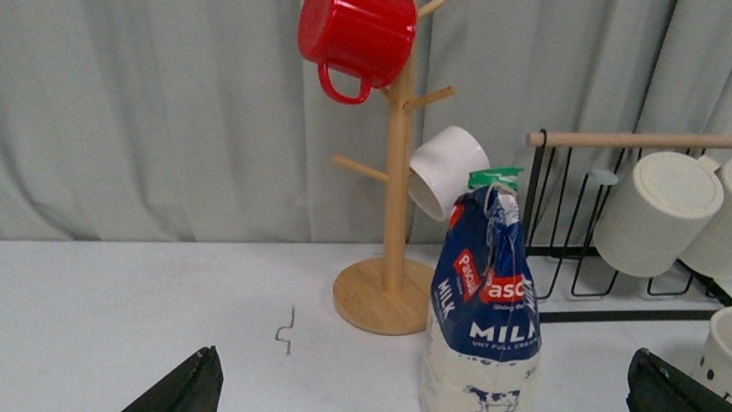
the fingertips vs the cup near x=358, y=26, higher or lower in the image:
lower
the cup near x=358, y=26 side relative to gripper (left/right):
left
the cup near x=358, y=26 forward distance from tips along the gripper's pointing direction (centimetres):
31.3
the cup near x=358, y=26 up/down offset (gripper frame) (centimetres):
2.8 up
